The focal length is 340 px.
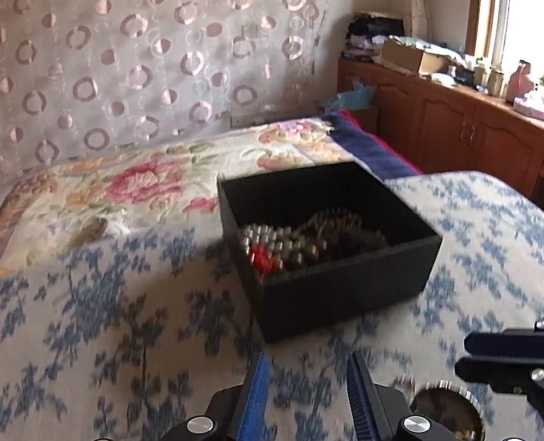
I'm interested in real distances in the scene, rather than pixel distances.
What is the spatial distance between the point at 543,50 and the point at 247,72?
1726mm

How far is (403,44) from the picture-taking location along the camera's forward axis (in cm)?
155.5

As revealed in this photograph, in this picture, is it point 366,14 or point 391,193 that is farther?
point 366,14

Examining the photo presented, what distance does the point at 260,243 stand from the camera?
27.1cm

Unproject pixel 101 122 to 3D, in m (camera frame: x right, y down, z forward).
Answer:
(-1.012, -0.616, 1.749)

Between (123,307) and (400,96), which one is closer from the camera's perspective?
(123,307)

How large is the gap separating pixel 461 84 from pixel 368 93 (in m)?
0.549

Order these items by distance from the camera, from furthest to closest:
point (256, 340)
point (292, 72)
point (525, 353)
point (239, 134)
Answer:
point (292, 72) > point (239, 134) > point (256, 340) > point (525, 353)

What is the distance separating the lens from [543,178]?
1.027 meters

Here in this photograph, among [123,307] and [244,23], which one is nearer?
[123,307]

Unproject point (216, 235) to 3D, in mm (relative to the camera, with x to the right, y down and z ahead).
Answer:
(-51, 13, 305)

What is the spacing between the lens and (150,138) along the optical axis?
193.4 cm

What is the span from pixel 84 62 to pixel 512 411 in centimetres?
212.1

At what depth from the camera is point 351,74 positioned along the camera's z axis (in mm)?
2015

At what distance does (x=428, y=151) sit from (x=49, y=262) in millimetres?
1701

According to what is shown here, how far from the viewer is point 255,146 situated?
4.099 feet

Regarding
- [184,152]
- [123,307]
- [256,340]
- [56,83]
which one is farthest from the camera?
[56,83]

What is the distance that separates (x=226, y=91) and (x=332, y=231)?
1903mm

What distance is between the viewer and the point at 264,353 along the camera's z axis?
0.199 m

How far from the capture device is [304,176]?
0.955 ft

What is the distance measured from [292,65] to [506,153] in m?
1.379

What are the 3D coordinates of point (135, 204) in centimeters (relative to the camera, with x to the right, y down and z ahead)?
(-40.6, -5.8, 94.2)

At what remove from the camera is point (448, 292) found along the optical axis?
0.768 feet
